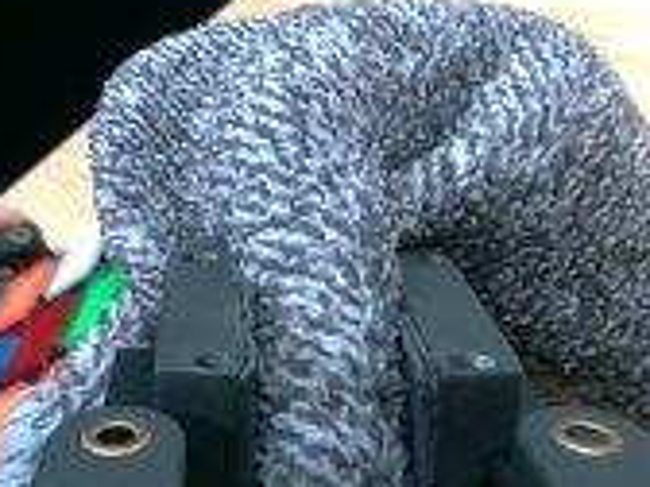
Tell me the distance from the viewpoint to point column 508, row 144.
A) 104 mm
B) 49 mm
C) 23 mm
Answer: A
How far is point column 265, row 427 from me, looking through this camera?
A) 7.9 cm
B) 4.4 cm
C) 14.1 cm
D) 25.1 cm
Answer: A
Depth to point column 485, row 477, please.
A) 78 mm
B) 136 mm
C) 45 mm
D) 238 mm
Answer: A
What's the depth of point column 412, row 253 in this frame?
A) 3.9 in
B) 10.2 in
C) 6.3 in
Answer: A
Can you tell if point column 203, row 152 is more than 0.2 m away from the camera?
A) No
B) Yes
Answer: A
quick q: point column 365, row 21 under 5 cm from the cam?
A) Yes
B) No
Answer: B
